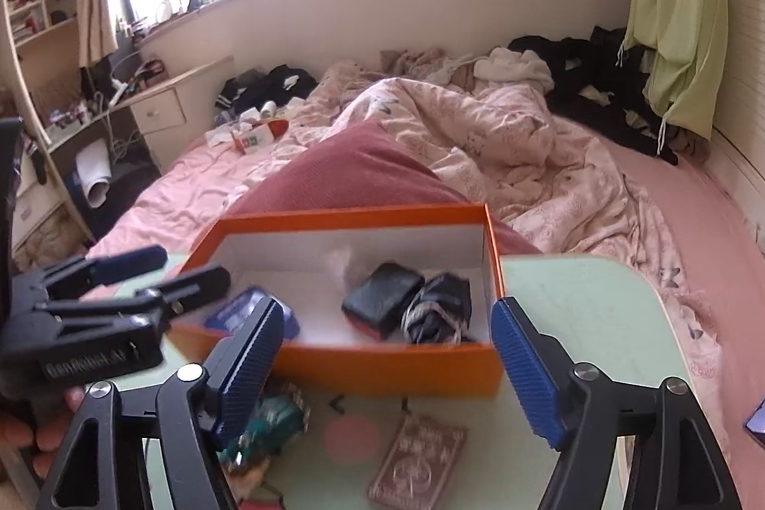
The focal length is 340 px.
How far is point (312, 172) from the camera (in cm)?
40.3
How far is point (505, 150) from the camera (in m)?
0.611
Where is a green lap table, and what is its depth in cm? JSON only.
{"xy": [580, 295], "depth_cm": 24.2}
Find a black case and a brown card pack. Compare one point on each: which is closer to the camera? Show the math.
Black case: at (382, 294), depth ~ 25.2 cm
Brown card pack: at (418, 464), depth ~ 16.0 cm
Compare the depths: 16.0 < 25.2
Closer to the camera: brown card pack
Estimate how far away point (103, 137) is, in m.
1.616
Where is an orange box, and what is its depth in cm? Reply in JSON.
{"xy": [387, 368], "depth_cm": 18.0}
